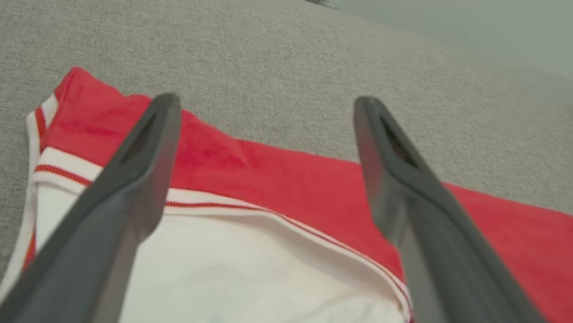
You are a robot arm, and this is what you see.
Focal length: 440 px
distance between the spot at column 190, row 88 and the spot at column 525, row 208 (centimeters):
22.8
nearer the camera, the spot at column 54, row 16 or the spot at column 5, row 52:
spot at column 5, row 52
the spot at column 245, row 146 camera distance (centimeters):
23.3
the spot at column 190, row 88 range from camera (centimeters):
25.5
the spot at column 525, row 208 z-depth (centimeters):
29.9
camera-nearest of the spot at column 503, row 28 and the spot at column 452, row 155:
spot at column 452, row 155
